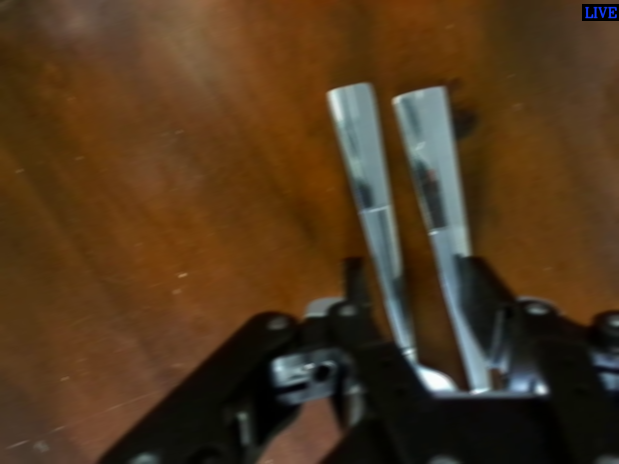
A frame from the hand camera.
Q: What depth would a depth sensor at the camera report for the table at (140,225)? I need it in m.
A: 0.175 metres
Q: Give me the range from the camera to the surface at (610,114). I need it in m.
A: 0.173 metres
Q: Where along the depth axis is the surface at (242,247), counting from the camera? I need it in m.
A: 0.176 metres
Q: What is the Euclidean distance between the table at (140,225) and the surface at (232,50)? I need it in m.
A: 0.071 metres
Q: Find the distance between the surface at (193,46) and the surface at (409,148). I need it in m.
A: 0.084 metres
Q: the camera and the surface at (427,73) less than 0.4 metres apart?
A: yes
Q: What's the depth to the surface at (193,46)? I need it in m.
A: 0.168 metres
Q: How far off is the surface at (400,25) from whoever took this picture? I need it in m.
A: 0.168 metres
